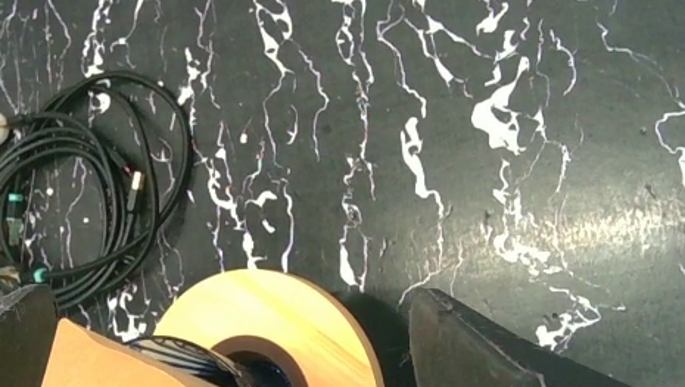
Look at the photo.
(1) How far into the scene is the surface at column 237, row 174, counting from the camera?
Solution: 18.2 inches
(2) Which one's nearer, the surface at column 648, row 250 or the surface at column 258, row 116?
Solution: the surface at column 648, row 250
(3) What depth does the camera see the surface at column 123, row 167 at?
Solution: 19.0 inches
(4) The surface at column 41, row 211: less than 10 inches from camera?
Solution: no
(5) Give me the depth of the surface at column 587, row 127.
Solution: 15.3 inches
